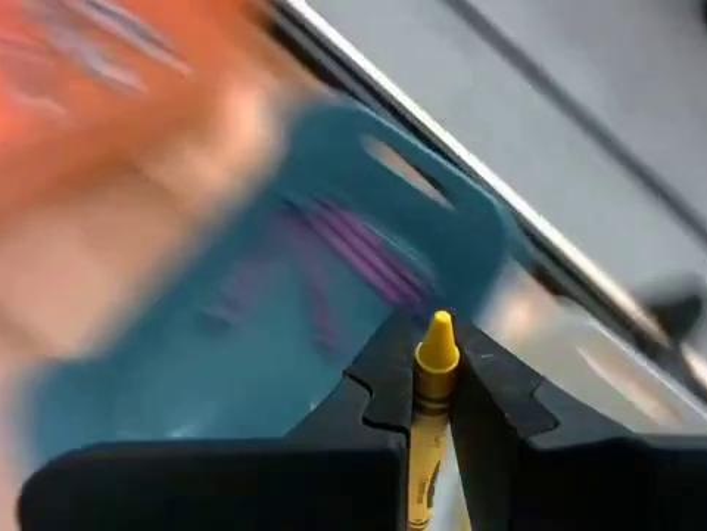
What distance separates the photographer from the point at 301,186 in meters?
0.29

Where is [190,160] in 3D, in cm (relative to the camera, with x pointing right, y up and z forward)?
(-9.9, 6.5, 30.2)

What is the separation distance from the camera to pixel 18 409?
0.25 meters

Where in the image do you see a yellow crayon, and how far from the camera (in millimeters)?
(433,387), 86 millimeters

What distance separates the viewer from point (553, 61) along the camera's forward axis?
5.013 feet

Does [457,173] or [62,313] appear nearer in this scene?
[457,173]

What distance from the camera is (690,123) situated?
5.076ft

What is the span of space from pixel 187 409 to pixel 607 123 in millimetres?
1629

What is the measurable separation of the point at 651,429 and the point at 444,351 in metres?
0.23

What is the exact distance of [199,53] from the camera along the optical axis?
1.044 feet

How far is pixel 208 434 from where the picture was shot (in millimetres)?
254

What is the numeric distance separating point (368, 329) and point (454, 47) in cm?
142.7

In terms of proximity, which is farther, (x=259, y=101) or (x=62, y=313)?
(x=259, y=101)

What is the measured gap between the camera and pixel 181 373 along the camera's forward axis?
26.0 centimetres

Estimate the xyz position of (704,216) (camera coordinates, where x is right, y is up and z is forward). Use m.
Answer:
(1.137, 0.160, 1.438)

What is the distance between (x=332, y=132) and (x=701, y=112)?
1875 millimetres

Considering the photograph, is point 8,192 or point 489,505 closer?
point 489,505

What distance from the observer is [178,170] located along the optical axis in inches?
11.75
